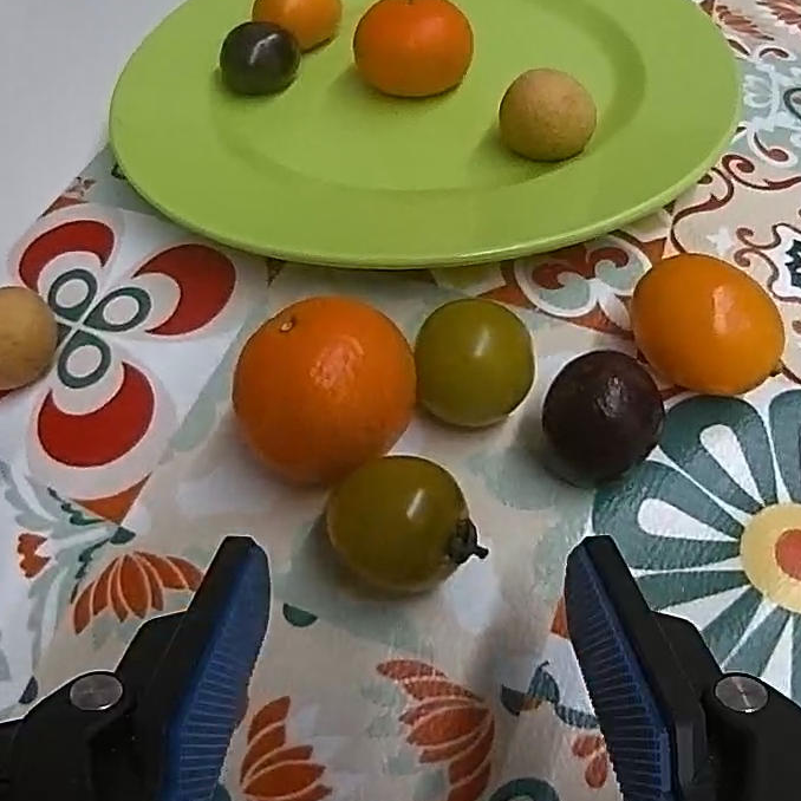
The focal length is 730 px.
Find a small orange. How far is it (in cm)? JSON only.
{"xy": [324, 377], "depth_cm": 13.8}
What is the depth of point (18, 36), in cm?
32.2
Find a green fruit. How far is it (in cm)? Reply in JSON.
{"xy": [475, 366], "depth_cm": 15.3}
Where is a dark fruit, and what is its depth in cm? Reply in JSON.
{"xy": [599, 403], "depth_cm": 14.5}
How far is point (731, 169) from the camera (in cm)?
21.6
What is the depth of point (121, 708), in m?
0.07
